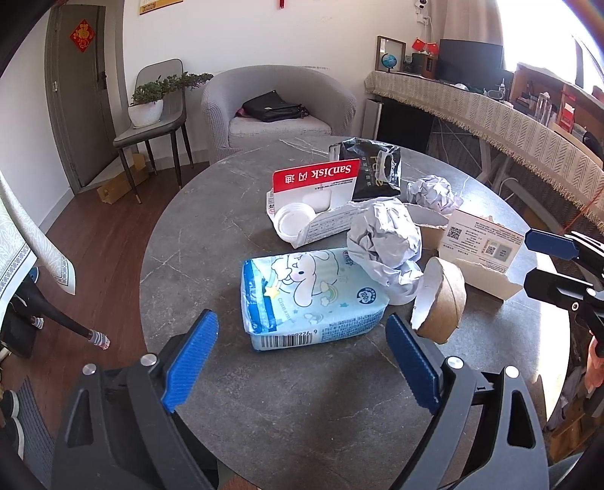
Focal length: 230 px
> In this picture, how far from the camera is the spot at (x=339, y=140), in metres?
Around 0.367 m.
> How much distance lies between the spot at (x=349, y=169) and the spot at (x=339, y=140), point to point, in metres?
I'd say 0.228 m.
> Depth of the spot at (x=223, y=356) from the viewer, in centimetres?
Close to 11.2 cm.
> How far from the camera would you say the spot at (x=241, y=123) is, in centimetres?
I'd say 100.2 cm.
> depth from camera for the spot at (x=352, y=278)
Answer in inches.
Roughly 5.2 in.
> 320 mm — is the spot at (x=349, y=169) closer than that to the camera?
yep
